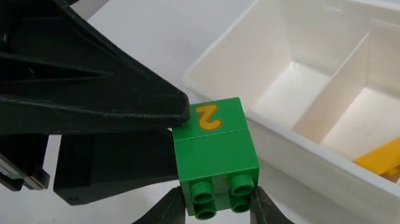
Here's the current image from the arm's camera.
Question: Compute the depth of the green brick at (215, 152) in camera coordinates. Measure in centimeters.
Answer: I'd estimate 13.8 cm.

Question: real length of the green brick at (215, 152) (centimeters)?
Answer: Roughly 4.6 cm.

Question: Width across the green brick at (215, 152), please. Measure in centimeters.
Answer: Close to 3.1 cm.

